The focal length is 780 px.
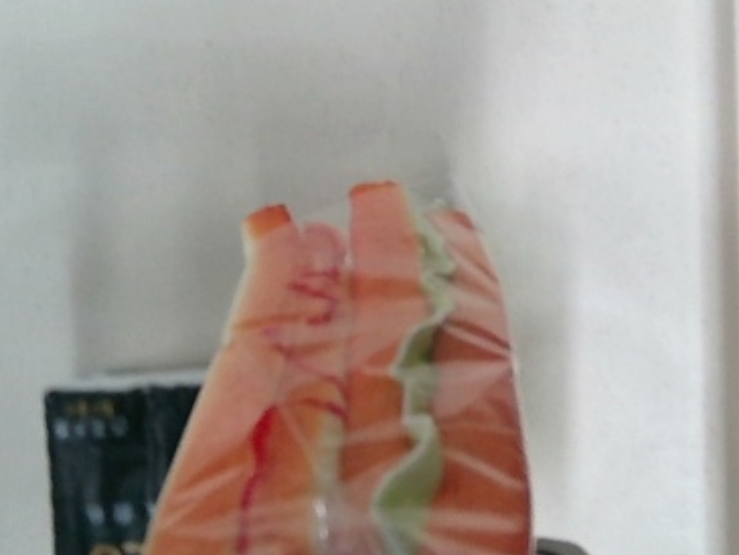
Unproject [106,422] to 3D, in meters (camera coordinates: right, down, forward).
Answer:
(-0.062, 0.034, 0.193)

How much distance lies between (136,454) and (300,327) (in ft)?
0.326

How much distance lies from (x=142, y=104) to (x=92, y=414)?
0.083 m

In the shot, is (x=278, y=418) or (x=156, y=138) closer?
(x=278, y=418)

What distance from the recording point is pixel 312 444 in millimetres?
93

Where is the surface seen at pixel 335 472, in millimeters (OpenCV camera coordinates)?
(-4, 22, 90)

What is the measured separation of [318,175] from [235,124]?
0.027 metres

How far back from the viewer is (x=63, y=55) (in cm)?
21.9

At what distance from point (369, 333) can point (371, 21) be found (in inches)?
4.99

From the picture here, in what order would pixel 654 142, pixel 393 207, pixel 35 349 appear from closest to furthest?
pixel 393 207 → pixel 654 142 → pixel 35 349

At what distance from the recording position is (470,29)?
0.206 m

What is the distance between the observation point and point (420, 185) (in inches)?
8.24

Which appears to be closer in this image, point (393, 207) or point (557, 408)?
point (393, 207)

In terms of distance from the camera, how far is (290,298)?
116 mm

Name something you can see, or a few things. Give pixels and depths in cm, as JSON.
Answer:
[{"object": "cream tray", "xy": [636, 45], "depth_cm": 20.1}, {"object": "sandwich", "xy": [355, 434], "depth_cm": 9.4}, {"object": "small black packet", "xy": [112, 462], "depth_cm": 19.3}]

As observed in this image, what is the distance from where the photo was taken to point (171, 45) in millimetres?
216

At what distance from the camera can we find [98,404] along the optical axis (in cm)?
19.3

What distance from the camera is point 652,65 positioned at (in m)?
0.201
